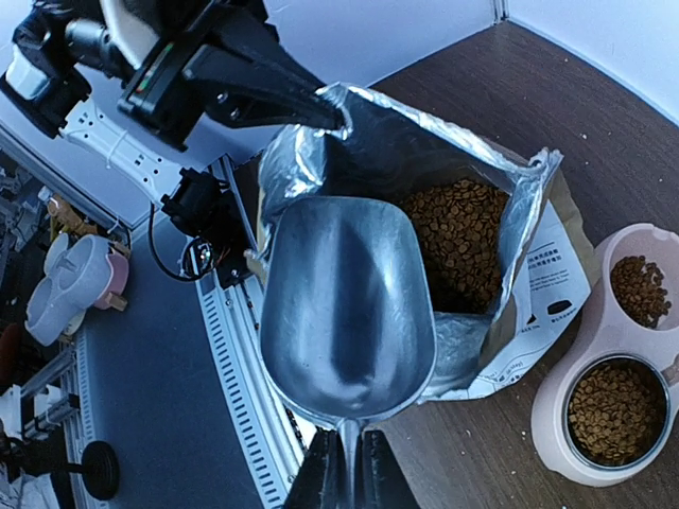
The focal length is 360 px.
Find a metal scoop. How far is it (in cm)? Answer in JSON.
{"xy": [347, 336], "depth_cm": 12.4}
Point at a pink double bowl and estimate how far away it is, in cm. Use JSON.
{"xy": [609, 334], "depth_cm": 28.8}
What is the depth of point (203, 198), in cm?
48.3
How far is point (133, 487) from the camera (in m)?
0.428
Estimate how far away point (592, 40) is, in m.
0.495
